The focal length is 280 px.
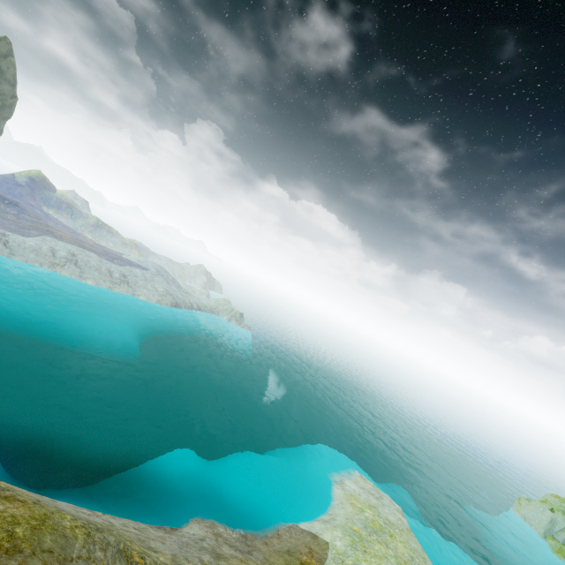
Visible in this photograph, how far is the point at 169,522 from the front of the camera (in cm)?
1409

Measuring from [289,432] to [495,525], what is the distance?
95.1 feet

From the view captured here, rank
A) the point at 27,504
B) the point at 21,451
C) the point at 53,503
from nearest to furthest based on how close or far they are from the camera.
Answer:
the point at 27,504 < the point at 53,503 < the point at 21,451

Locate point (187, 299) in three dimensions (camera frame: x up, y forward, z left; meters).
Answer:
(-3.42, 56.06, 18.83)

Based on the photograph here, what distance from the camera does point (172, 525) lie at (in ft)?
44.2

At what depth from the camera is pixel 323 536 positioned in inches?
631

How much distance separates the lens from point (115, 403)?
32625 mm

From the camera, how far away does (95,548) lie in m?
5.92

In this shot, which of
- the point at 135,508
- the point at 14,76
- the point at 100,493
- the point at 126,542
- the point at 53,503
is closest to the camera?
the point at 126,542

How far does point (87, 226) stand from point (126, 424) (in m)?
51.5

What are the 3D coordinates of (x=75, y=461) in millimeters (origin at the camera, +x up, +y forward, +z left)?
(-16206, 25609, 18767)

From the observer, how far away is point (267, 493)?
1934 centimetres

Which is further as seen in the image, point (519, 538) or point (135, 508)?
point (519, 538)

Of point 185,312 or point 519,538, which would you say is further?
point 185,312

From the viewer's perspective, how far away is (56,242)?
41.9 meters

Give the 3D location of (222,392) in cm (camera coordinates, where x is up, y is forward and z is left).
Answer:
(-1960, 5038, 1063)

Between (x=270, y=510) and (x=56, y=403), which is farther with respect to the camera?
(x=56, y=403)

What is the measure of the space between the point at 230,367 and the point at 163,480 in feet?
129

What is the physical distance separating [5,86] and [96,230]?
91.8 ft

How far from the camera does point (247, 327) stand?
63156mm

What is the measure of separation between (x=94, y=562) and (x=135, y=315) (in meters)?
40.2

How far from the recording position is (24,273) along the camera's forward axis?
117ft

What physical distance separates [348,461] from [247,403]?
25.7 metres
